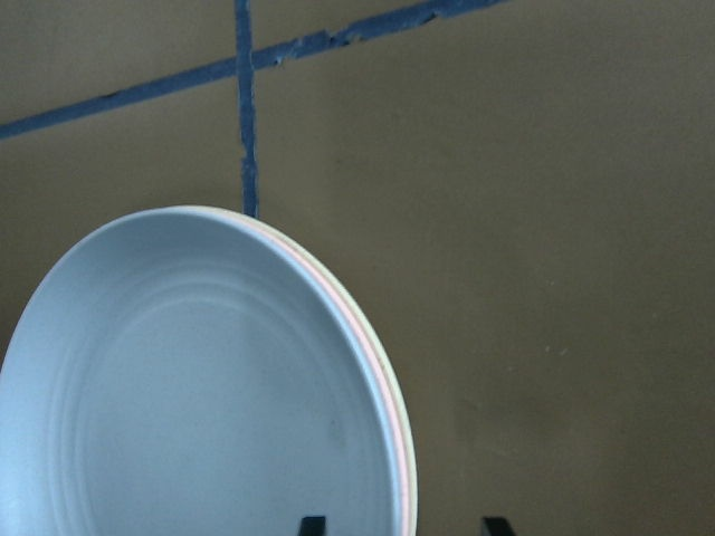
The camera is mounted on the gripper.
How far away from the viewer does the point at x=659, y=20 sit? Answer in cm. 18.5
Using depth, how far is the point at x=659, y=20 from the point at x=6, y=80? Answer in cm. 37.7
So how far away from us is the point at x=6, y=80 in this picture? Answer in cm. 34.0
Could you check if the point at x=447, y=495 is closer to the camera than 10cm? no
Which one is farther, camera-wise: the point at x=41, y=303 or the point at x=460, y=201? point at x=41, y=303
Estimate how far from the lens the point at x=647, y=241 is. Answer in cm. 18.6
